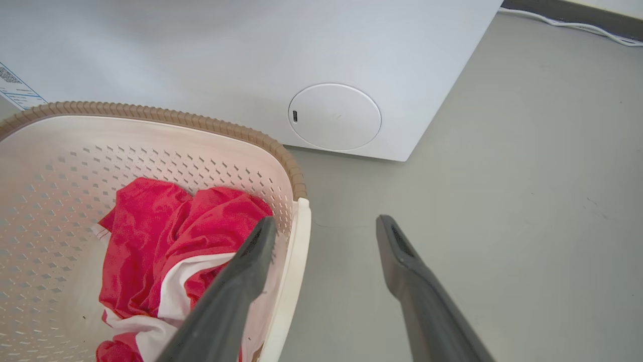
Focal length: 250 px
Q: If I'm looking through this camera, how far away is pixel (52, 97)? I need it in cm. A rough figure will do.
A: 28 centimeters
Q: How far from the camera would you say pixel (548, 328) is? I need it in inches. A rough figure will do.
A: 12 inches
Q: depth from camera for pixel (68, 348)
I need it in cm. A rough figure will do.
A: 25 centimeters
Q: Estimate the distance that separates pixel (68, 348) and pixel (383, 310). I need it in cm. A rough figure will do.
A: 36 centimeters
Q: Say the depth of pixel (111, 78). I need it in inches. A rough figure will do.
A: 10 inches
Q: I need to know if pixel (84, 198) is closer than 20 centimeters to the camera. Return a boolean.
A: false
